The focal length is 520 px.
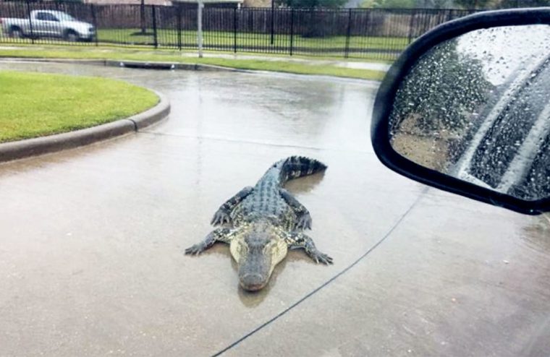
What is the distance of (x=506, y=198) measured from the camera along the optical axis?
5.94 feet

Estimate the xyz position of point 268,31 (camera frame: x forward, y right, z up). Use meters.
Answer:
(23.62, -0.31, 6.69)

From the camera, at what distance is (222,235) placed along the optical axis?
13.0ft

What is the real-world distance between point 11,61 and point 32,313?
15.6 meters

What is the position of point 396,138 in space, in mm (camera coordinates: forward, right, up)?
(2295, 535, 177)

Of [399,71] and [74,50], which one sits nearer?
[399,71]

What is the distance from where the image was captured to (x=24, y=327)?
2.81 meters

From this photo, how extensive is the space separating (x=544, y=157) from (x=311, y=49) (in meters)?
21.2

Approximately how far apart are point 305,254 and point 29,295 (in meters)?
1.89

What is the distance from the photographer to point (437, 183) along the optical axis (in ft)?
6.69

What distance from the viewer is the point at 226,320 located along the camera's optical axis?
2.97 m

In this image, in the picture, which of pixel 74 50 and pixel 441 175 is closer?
pixel 441 175

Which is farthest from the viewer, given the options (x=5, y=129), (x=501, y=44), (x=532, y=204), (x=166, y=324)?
(x=5, y=129)

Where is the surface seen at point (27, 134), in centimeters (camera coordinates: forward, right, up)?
(603, -287, 52)

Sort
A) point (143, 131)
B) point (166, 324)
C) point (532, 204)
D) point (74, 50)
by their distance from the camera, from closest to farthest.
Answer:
point (532, 204), point (166, 324), point (143, 131), point (74, 50)

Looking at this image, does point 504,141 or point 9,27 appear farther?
point 9,27

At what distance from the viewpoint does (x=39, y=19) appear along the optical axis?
25.6 metres

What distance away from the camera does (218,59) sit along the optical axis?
1789 cm

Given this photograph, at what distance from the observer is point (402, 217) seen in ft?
15.1

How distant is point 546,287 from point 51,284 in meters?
3.21

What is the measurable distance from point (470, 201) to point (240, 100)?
6.19 meters

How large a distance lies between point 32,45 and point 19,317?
2338cm

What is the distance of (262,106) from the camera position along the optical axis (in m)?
9.79
